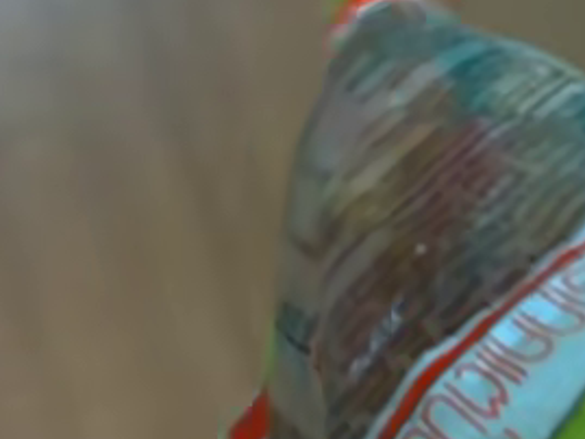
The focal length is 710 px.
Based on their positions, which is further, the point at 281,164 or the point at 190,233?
the point at 281,164

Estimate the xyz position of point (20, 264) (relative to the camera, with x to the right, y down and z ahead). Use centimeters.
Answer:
(-12.8, 2.2, 35.4)

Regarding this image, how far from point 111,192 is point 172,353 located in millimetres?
91

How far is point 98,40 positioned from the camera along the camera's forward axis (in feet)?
1.250

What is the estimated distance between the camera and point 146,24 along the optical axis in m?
0.394

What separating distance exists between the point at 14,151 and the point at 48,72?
0.043m

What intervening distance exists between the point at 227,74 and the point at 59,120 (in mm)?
97

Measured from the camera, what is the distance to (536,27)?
17.90 inches

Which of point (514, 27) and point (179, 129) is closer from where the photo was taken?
point (179, 129)

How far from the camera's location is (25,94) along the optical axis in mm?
361

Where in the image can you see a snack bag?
[566, 385]

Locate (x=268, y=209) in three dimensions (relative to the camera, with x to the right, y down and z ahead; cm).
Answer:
(-1.2, -0.5, 42.5)

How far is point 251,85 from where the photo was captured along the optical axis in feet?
1.392

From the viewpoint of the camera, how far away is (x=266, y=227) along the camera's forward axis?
0.423 meters

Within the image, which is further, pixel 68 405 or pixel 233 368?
pixel 233 368

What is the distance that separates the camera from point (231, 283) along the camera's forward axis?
409mm

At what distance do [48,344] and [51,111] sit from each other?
11.4cm

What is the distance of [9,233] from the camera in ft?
1.157
